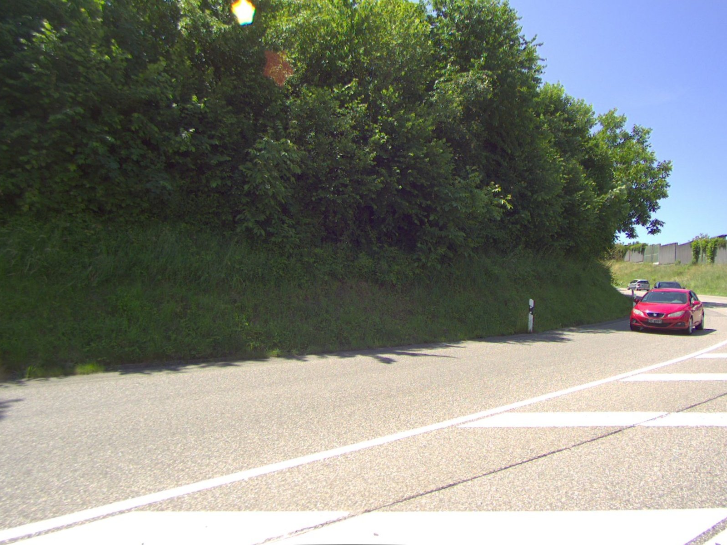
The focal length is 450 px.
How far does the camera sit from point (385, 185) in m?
14.0

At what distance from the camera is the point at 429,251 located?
14018mm

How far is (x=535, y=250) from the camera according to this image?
21073 mm

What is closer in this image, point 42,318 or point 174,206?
point 42,318

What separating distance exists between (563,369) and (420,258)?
23.5ft

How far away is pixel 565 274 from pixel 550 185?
4234mm

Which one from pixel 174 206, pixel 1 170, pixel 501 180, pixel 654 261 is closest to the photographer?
pixel 1 170

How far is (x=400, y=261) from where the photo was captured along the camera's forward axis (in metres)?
13.9

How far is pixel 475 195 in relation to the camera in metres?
14.8

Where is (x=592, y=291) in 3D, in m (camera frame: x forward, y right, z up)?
(24.16, 12.21, -0.97)

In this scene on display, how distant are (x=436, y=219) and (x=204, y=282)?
7815mm

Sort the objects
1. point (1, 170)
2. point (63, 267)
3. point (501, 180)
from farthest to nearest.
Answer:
1. point (501, 180)
2. point (1, 170)
3. point (63, 267)

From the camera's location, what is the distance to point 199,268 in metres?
9.81

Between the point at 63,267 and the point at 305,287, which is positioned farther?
the point at 305,287

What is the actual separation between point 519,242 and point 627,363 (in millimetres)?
13274

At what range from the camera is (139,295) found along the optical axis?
8737mm

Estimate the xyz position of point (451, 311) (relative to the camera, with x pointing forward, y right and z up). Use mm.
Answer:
(13708, 2675, -1138)

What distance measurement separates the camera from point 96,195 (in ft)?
32.6

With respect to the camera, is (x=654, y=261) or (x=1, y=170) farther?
(x=654, y=261)

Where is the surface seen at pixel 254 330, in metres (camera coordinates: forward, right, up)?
(9.36, -2.29, -1.17)

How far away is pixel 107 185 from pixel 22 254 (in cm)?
244

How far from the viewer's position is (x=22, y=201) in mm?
8943

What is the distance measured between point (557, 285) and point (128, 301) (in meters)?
17.8
